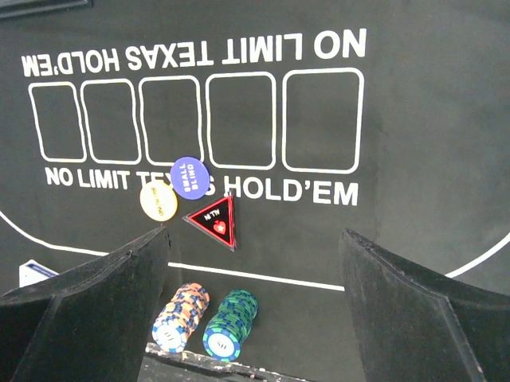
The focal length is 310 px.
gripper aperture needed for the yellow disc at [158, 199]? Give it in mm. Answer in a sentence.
The span of the yellow disc at [158, 199] from edge to edge is 49 millimeters.

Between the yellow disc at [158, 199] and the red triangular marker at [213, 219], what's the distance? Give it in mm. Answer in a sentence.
In the real scene, the yellow disc at [158, 199] and the red triangular marker at [213, 219] are separated by 73 millimeters, point to point.

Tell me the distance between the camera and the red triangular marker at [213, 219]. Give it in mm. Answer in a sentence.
Measured from the camera, the red triangular marker at [213, 219] is 346 millimeters away.

